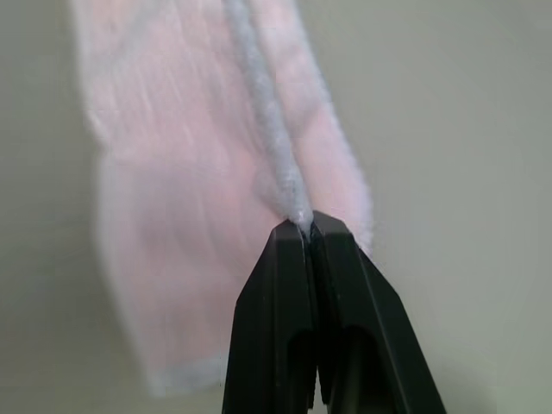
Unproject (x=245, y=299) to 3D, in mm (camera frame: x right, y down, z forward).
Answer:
(-5, 18, 66)

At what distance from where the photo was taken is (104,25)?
0.162 m

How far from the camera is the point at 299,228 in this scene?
0.083m

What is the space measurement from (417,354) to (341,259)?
0.021 metres

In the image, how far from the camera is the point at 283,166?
0.308 ft

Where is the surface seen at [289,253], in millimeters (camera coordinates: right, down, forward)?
(4, 10, 72)

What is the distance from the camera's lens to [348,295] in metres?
0.062

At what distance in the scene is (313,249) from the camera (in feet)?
0.254

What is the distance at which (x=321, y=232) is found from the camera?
3.00 inches

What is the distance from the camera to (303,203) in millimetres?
88

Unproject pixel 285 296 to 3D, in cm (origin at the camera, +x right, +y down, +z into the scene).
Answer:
(0.3, 1.7, 6.3)

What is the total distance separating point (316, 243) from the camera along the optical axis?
0.076 metres

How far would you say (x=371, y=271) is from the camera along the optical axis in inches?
2.70
